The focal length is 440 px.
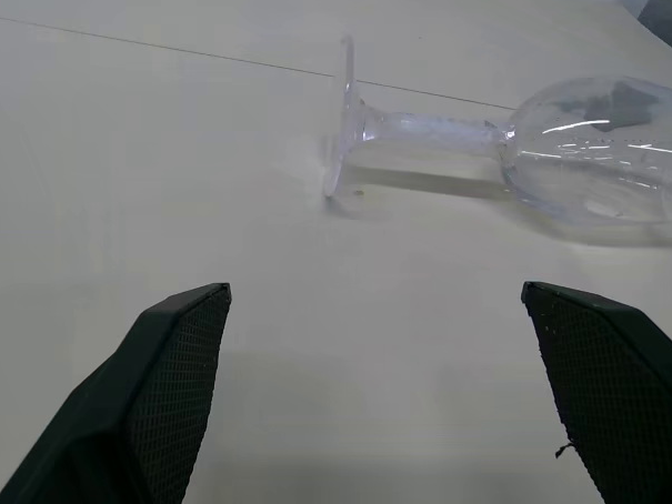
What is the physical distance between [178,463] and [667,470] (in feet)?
0.237

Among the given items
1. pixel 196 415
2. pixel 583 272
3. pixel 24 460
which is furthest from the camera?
pixel 583 272

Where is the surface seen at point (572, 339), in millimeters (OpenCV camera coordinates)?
(45, 17, 84)

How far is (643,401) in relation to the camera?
6.5 cm

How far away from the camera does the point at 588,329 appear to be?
7.9 cm

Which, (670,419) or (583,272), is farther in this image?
(583,272)

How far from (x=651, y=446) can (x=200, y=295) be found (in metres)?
0.079

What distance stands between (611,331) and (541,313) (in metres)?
0.024

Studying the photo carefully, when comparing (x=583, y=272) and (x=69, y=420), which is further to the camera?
(x=583, y=272)

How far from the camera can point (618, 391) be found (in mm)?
70

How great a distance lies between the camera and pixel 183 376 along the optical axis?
73mm

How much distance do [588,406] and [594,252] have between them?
18.2 centimetres

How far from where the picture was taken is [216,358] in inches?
3.59

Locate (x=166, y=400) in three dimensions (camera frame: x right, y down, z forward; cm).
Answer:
(-2.6, 2.3, 6.6)

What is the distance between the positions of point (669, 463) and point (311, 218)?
0.170 metres

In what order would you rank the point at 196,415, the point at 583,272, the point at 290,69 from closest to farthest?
the point at 196,415, the point at 583,272, the point at 290,69

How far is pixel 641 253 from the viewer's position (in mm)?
238

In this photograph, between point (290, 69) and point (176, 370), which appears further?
point (290, 69)

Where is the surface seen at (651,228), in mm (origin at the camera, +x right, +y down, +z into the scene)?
(183, -14, 253)

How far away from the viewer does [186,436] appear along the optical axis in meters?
0.073

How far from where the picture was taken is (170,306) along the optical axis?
0.256 ft

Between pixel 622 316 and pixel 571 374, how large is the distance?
0.016 metres

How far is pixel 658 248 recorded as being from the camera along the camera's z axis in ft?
0.799
